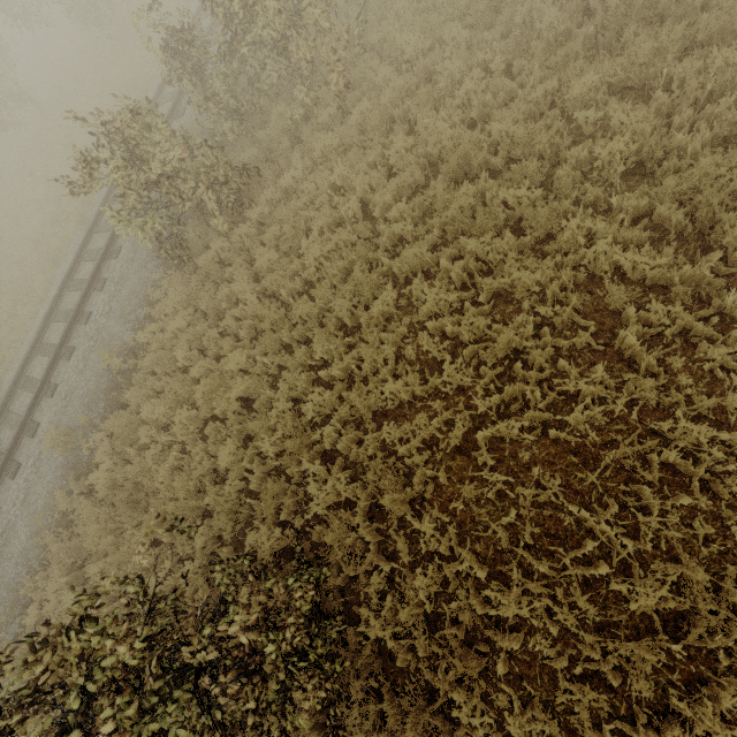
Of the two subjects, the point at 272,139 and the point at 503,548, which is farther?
the point at 272,139

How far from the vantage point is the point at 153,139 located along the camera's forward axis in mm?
7602

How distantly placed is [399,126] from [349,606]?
9.29 metres

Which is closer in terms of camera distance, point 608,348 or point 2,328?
point 608,348

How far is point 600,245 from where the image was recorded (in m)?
5.02

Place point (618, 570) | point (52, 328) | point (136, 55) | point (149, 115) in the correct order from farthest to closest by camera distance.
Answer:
point (136, 55), point (52, 328), point (149, 115), point (618, 570)

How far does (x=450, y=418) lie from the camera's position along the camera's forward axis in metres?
5.60

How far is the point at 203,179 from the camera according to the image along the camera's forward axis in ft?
26.2

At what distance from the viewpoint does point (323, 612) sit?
4.64 metres

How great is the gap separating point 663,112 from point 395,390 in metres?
5.85

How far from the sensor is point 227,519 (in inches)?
242

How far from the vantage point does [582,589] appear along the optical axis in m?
4.29

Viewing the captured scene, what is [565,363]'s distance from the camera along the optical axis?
4953 millimetres

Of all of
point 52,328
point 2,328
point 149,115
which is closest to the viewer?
point 149,115

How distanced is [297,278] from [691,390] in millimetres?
6575

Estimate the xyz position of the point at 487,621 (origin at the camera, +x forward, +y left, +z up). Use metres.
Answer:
(4.54, -1.47, -3.12)

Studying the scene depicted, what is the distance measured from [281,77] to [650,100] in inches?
337

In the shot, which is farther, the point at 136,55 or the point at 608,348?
the point at 136,55

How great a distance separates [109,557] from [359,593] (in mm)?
4978

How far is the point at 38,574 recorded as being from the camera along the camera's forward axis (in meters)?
7.98

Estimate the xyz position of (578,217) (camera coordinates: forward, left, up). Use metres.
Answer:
(5.22, -2.98, 2.14)

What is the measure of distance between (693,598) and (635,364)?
2.62m
